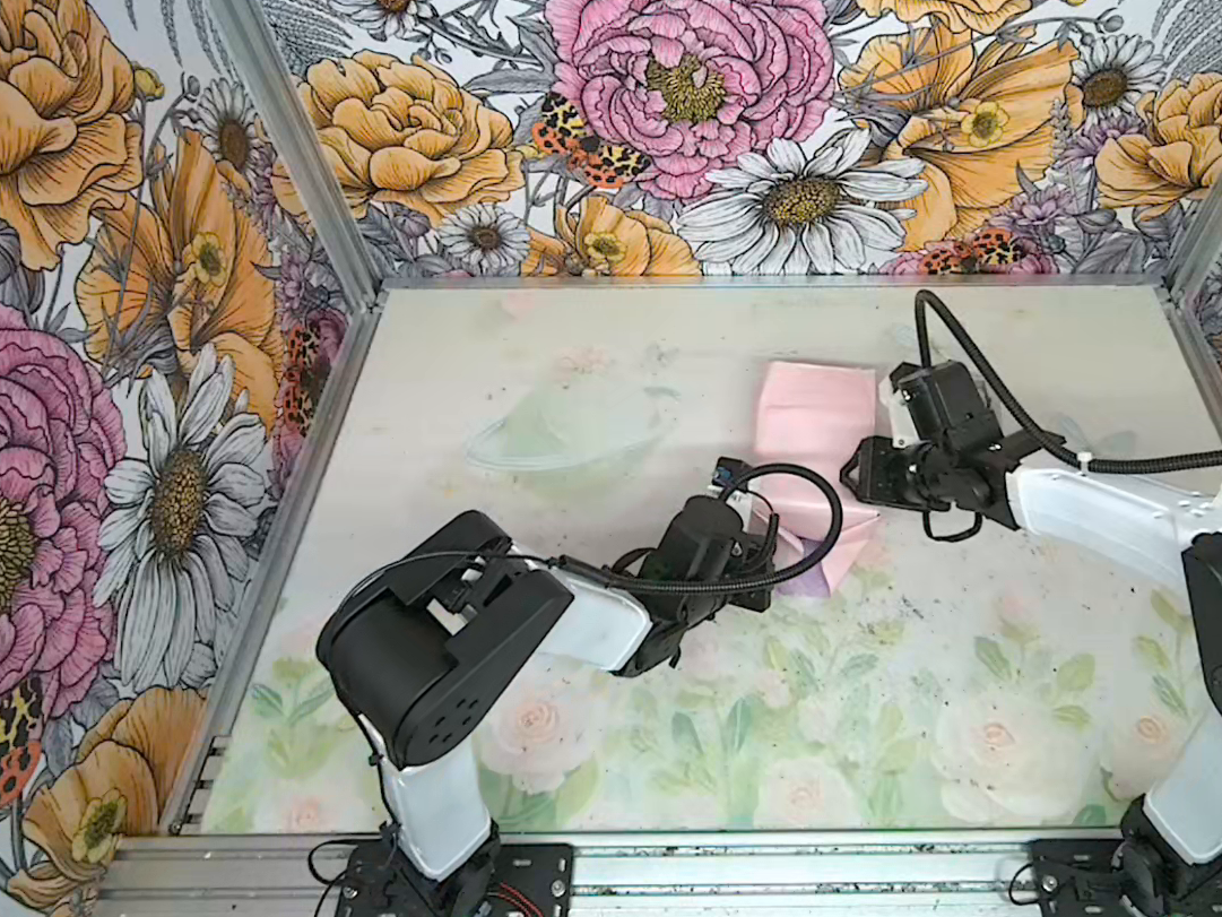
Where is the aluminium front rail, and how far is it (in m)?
(146, 894), 0.765 m
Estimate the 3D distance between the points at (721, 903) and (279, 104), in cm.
99.0
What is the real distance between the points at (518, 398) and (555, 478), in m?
0.143
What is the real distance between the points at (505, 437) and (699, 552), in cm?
43.6
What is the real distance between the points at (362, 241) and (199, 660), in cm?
58.5
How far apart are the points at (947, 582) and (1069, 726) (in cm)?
18.2
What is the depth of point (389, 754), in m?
0.501
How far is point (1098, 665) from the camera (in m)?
0.884
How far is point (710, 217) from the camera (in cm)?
120.1
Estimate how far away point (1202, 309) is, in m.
1.258
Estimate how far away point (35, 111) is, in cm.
69.5
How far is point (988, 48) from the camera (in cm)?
101.7
